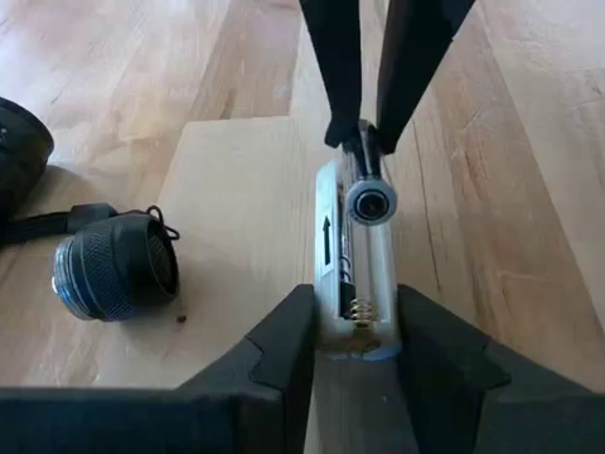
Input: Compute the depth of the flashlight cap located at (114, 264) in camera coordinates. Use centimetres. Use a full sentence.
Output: The estimated depth of the flashlight cap located at (114, 264) from the camera is 10.0 cm.
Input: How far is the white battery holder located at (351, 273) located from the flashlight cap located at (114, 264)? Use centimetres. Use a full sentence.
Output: The distance separating the white battery holder located at (351, 273) and the flashlight cap located at (114, 264) is roughly 5.7 cm.
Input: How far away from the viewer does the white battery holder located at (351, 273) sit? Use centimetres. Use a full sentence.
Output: From where the picture was taken, the white battery holder located at (351, 273) is about 9.5 cm away.
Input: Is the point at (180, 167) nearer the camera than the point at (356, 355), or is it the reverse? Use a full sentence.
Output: Depth-wise, of the point at (180, 167) and the point at (356, 355), the nearer is the point at (356, 355).
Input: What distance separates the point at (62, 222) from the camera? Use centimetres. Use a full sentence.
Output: Along the camera's viewing axis, the point at (62, 222) is 13.7 cm out.
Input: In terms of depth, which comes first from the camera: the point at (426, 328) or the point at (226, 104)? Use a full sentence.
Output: Looking at the point at (426, 328) and the point at (226, 104), what sits nearer the lens is the point at (426, 328).
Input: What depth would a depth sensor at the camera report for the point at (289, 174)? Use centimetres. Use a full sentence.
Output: The point at (289, 174) has a depth from the camera of 14.1 cm.
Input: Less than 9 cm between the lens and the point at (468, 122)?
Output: no
